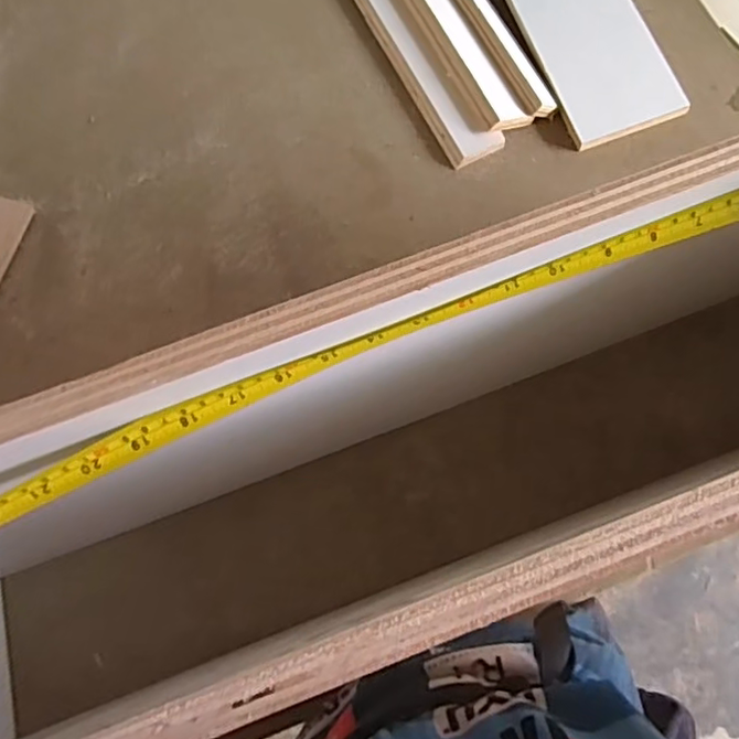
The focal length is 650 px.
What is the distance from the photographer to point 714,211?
31.5cm

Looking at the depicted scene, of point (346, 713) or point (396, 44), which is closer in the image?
point (346, 713)

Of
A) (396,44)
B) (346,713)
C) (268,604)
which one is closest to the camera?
(346,713)

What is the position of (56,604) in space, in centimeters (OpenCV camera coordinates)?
(-26.7, 19.7, 64.5)

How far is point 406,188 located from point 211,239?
211 millimetres

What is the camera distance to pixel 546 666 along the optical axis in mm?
465

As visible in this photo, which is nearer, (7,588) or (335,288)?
(335,288)

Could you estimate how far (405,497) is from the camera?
1.985 ft

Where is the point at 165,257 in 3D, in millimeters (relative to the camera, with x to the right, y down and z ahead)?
(-207, -121, 693)

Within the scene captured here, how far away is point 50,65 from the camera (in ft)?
2.491

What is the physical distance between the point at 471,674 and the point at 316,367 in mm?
275

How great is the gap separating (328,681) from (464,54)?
0.595 metres

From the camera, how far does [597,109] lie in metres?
0.627

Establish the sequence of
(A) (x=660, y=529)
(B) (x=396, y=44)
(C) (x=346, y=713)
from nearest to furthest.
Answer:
(A) (x=660, y=529) → (C) (x=346, y=713) → (B) (x=396, y=44)

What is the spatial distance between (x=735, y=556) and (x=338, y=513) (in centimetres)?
97.8

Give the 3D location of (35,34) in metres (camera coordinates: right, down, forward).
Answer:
(-0.397, -0.404, 0.775)

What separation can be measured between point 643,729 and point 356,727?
0.200 m

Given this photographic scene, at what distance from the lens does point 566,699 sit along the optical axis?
1.382ft

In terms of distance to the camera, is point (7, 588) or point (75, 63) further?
point (75, 63)

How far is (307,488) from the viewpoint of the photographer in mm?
639

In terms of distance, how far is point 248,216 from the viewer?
689 millimetres

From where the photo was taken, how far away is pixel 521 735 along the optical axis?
0.402m

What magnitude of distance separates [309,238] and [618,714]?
479 mm
